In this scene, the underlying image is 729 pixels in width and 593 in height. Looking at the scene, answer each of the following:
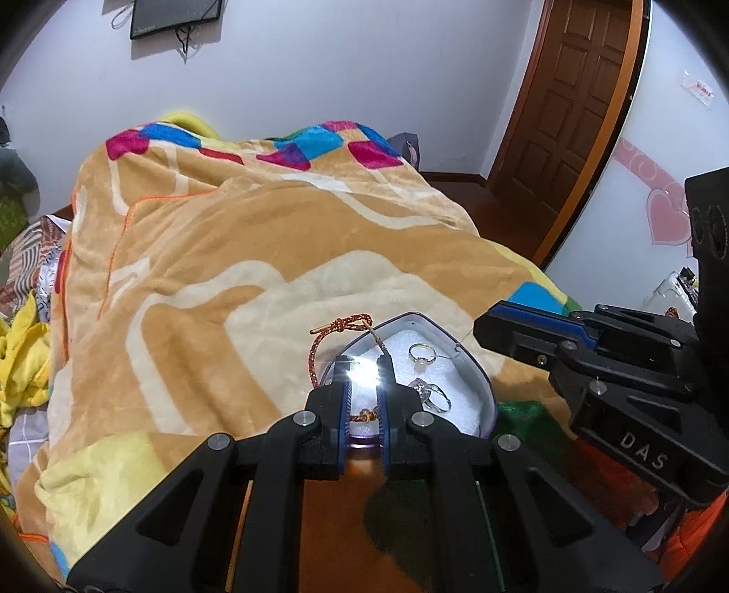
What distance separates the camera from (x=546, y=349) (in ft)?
0.313

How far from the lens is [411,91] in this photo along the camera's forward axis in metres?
1.261

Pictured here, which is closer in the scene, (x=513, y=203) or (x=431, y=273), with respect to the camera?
(x=431, y=273)

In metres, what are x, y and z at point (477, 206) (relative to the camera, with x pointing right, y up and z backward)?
(0.776, 0.605, -1.763)

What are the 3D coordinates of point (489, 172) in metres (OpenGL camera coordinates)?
(0.980, 0.962, -1.912)

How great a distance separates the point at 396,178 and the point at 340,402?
58.2 centimetres

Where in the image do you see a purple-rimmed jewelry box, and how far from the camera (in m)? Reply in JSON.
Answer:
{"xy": [474, 365], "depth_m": 0.160}

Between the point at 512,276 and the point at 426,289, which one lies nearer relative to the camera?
the point at 426,289

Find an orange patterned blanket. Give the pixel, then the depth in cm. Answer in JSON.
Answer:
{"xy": [228, 256], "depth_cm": 21.9}

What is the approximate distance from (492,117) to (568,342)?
7.116 feet

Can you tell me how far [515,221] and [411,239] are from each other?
1834 mm

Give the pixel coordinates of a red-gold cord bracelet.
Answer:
(340,326)

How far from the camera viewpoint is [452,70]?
1213mm

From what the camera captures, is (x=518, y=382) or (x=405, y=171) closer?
(x=518, y=382)

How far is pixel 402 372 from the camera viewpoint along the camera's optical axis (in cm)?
16.9

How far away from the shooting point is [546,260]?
1073 mm

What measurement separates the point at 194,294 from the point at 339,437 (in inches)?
7.11

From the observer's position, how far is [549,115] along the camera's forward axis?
1249 millimetres

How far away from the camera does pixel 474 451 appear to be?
0.066 meters

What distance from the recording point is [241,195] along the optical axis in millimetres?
259

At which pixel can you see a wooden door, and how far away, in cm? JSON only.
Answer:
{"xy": [570, 105], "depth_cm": 107.9}
